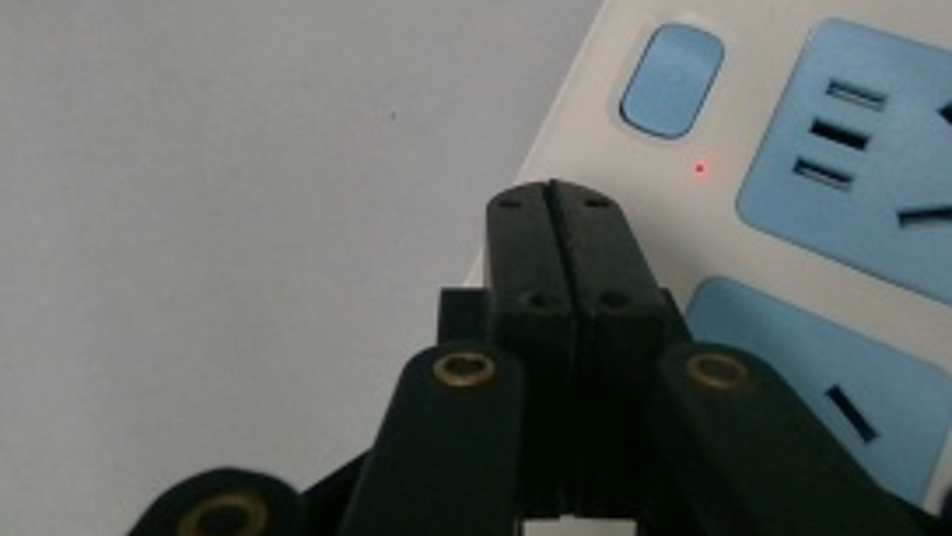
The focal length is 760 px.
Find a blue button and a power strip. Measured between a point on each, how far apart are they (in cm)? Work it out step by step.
Blue button: at (684, 54), depth ≈ 11.6 cm
Power strip: at (831, 110), depth ≈ 10.8 cm
Gap across the image ≈ 2.1 cm
Depth gap = 11.6 - 10.8 = 0.8 cm
Distance = sqrt(gap across the image^2 + depth gap^2) = sqrt(2.1^2 + 0.8^2) = 2.2 cm
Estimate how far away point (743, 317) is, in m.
0.10
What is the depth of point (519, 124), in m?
0.15
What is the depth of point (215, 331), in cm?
15.7
